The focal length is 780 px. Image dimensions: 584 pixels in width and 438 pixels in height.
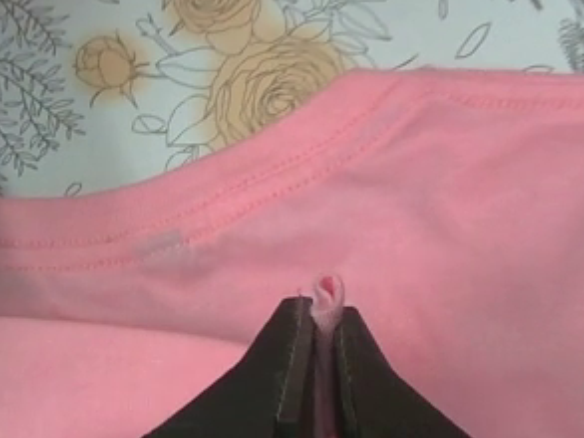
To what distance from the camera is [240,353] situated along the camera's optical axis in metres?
0.208

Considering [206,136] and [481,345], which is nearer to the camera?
[481,345]

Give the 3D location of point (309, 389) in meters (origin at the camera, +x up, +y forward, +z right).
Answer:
(-0.023, 0.105, 0.003)

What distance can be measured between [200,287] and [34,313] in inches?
1.98

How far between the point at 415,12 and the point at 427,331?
9.0 cm

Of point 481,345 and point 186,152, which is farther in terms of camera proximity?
point 186,152

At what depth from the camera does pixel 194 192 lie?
22.1 cm

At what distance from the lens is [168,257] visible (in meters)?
0.219

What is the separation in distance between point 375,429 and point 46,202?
0.171 metres

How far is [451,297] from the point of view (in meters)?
0.197

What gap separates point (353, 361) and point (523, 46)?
13.6cm

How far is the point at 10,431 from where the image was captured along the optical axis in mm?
217

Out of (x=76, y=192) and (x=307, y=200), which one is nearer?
(x=307, y=200)

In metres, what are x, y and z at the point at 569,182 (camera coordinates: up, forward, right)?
(0.009, 0.196, 0.070)

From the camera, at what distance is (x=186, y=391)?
0.209 m

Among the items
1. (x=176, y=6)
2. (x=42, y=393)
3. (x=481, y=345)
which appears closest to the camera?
(x=481, y=345)

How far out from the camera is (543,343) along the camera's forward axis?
0.193 metres

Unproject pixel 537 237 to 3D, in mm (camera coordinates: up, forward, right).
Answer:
(-5, 195, 62)

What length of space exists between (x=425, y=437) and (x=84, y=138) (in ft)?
0.586

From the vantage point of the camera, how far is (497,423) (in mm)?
195

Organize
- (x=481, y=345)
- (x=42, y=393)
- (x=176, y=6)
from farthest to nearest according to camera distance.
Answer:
(x=176, y=6) > (x=42, y=393) > (x=481, y=345)

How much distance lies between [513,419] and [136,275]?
108 mm

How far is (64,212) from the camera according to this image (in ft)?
0.759
